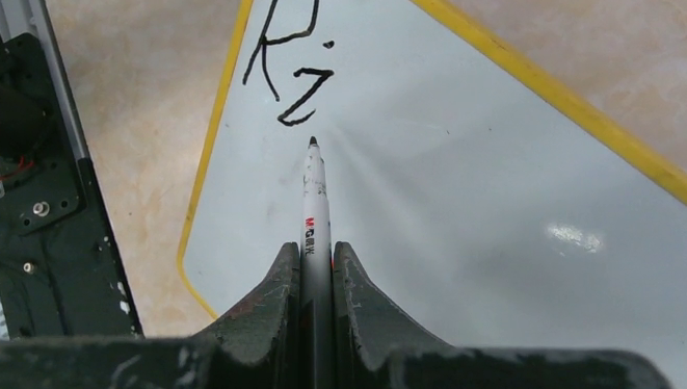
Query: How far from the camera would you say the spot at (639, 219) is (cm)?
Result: 13.7
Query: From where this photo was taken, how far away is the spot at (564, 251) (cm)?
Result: 15.4
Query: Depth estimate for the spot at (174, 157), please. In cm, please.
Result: 40.4
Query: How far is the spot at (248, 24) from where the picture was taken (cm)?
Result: 20.0
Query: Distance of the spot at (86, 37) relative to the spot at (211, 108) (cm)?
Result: 16.2
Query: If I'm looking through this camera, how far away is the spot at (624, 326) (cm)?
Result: 15.3
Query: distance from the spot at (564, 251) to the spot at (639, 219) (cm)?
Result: 2.5
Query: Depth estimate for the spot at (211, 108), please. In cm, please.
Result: 40.6
